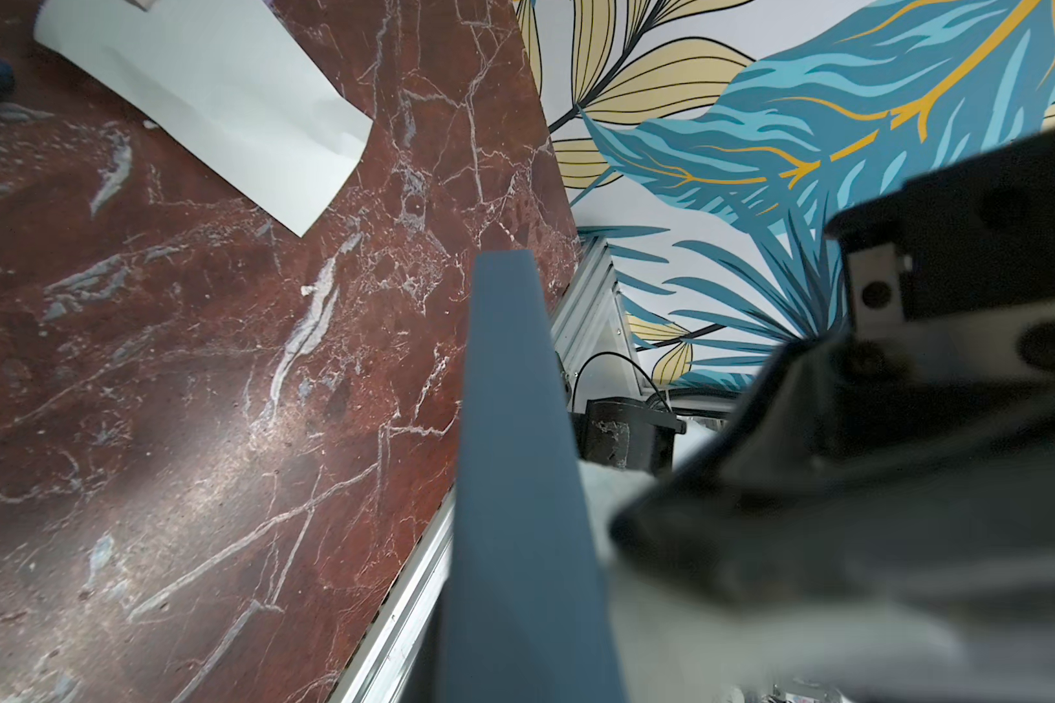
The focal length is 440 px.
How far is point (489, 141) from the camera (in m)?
0.412
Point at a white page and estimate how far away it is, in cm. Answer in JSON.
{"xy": [206, 61], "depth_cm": 20.9}
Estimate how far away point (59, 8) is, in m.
0.167
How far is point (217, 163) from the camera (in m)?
0.222
